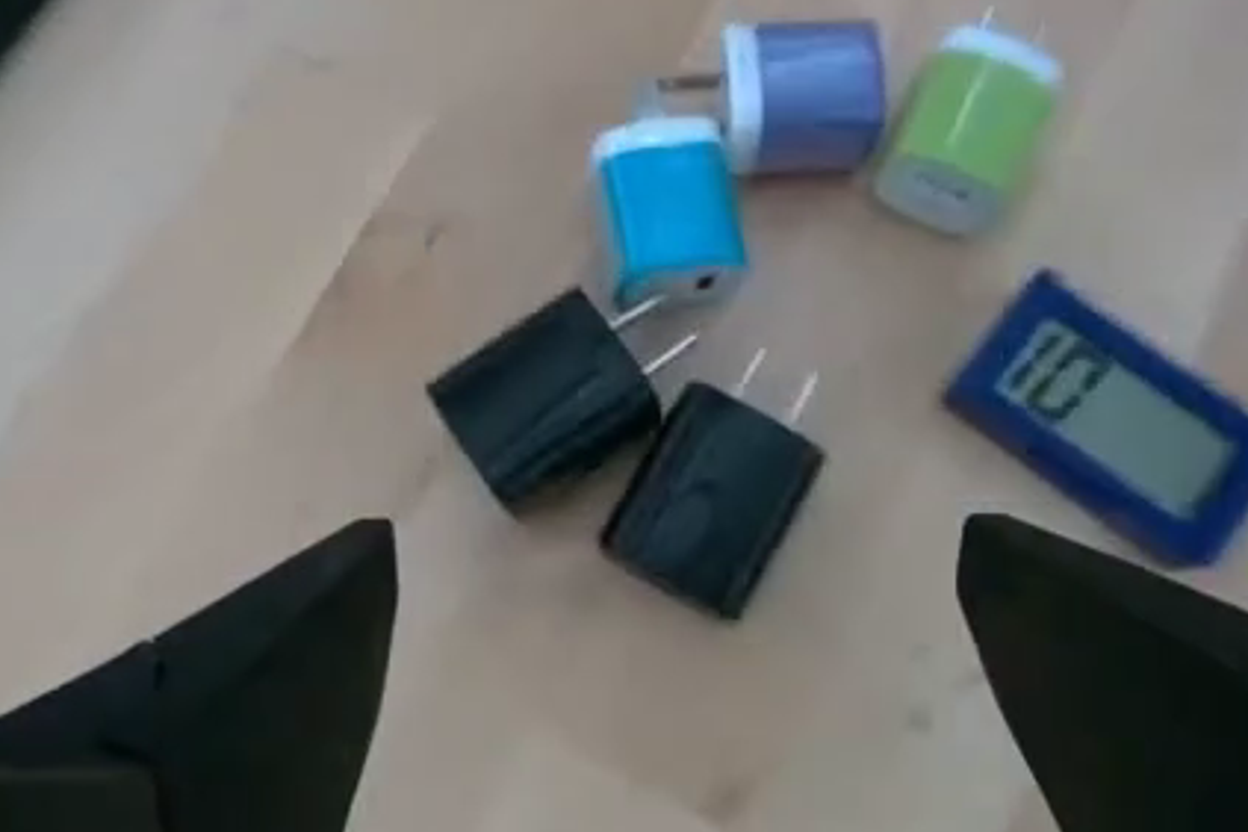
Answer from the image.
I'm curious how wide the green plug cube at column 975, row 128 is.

Something like 2.9 cm.

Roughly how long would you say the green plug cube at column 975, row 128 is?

Around 4.4 cm, longest side.

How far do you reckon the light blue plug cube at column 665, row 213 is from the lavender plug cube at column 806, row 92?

I'd say 4.2 cm.

